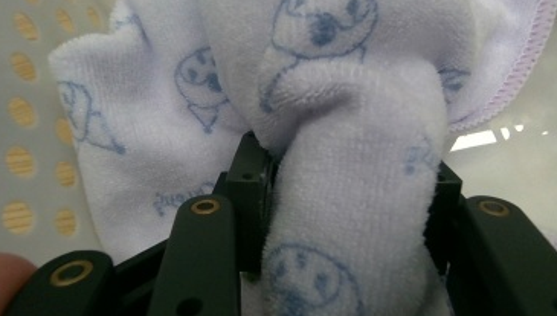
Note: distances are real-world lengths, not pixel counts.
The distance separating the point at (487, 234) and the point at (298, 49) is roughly 5 centimetres.
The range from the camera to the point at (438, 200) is 8 centimetres.
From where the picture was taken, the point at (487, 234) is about 6 centimetres away.
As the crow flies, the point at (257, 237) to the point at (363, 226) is 3 centimetres.
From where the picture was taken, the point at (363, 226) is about 6 centimetres away.
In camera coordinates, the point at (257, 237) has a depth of 8 centimetres.
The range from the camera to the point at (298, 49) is 7 centimetres.
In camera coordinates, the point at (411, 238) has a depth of 6 centimetres.
